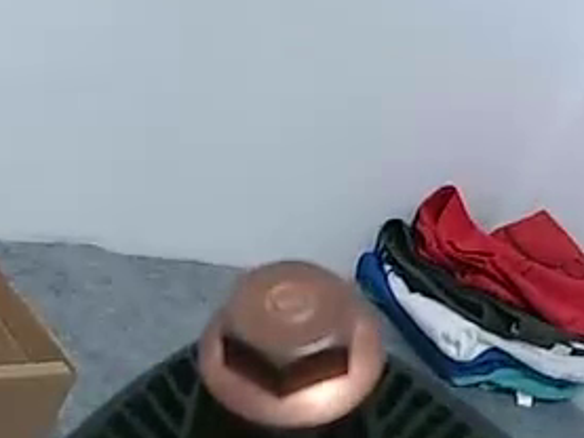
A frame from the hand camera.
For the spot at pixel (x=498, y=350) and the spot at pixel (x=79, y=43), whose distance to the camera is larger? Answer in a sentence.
That would be the spot at pixel (x=498, y=350).
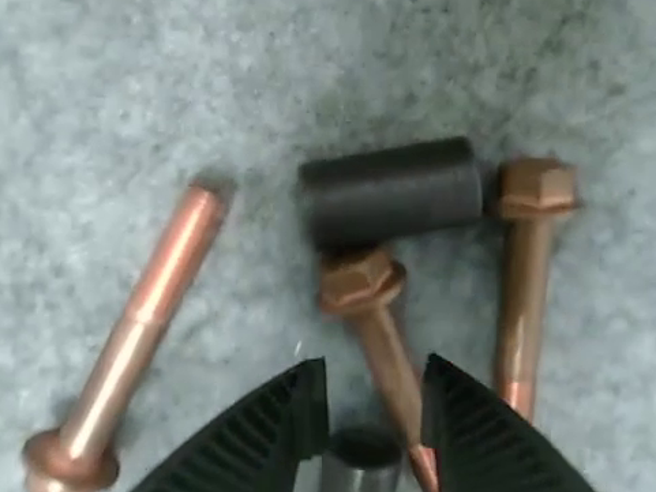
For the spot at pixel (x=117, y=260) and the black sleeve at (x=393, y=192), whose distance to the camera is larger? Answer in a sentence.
That would be the spot at pixel (x=117, y=260).
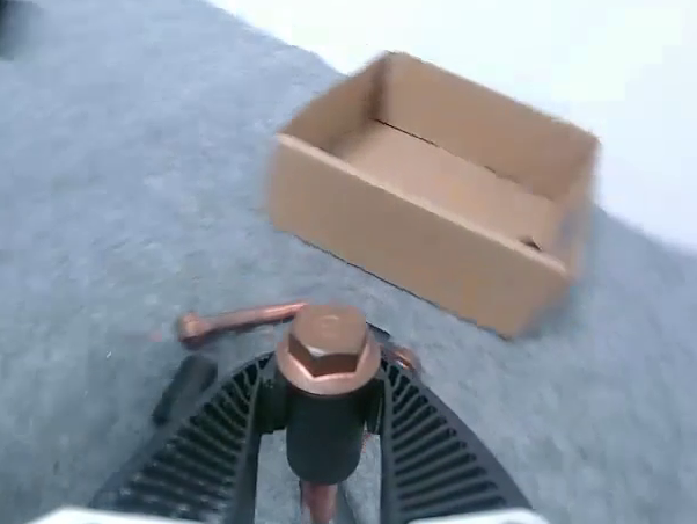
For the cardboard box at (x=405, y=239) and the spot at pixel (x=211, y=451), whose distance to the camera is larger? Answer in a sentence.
That would be the cardboard box at (x=405, y=239).
